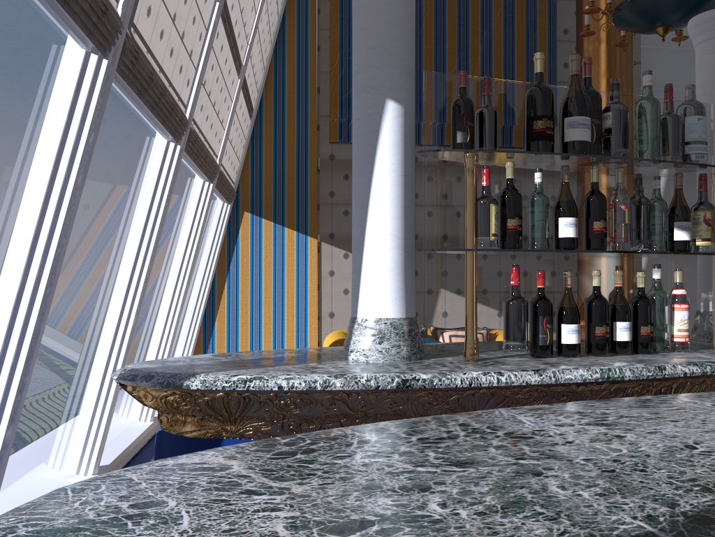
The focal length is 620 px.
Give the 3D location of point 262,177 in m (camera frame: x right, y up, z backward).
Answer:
(-1.22, 1.09, -6.96)

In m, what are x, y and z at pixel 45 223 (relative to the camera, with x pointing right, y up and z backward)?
(-1.25, 0.20, -2.37)

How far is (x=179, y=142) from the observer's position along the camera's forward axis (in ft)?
12.8

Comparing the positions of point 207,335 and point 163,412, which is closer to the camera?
point 163,412

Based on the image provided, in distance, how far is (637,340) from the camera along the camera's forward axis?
72.0 inches

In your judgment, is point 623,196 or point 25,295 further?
point 25,295

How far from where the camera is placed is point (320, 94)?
7080 mm

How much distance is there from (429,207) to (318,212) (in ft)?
17.9

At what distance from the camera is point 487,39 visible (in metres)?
7.16

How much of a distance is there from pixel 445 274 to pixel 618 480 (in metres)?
1.14

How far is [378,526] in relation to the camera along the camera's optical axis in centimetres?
53

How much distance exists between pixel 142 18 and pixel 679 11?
3298mm

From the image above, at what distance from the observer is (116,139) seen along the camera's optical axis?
917 inches

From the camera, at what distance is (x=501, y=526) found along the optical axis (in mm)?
529

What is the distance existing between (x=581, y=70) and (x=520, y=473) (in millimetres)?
5800

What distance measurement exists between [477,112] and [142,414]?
4503 millimetres

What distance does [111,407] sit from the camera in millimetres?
3871

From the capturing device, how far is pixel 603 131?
1802 millimetres

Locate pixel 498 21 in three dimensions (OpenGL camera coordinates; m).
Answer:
(1.48, 2.94, -7.18)

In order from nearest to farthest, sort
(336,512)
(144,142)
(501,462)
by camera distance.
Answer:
(336,512) → (501,462) → (144,142)

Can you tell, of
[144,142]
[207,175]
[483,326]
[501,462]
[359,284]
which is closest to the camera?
[501,462]

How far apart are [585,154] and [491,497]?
1286mm

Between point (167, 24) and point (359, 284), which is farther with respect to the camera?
point (167, 24)
